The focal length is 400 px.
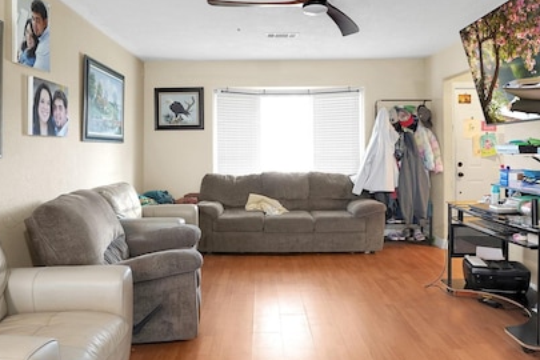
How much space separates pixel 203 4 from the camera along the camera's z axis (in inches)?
125

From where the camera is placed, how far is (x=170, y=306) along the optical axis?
2574 mm

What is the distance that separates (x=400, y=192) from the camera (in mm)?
5273

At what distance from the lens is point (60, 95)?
120 inches

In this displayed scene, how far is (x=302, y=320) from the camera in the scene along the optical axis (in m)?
3.02

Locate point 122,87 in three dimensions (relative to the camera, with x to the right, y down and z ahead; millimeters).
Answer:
(-1705, -1070, 4446)

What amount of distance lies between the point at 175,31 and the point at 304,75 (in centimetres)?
216

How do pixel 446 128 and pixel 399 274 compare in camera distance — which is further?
pixel 446 128

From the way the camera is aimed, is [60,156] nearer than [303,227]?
Yes

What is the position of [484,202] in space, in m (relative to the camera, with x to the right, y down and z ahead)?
(1.81, 0.17, 3.55)

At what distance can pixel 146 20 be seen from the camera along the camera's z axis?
3.58m

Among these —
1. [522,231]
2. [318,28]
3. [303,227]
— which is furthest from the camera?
[303,227]

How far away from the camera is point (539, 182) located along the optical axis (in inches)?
119

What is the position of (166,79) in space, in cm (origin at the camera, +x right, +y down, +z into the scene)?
(-146, -142, 544)

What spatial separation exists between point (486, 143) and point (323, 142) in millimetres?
2014

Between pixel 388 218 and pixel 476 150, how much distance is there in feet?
4.55

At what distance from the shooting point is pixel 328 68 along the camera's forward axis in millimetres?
5541

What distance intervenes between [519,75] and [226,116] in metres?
3.61

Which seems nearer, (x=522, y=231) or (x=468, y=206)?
(x=522, y=231)

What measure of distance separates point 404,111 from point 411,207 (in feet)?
4.11

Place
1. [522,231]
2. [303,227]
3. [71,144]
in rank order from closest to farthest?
[522,231] → [71,144] → [303,227]

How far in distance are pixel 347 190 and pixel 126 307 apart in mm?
3741

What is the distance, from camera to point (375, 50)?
16.1ft
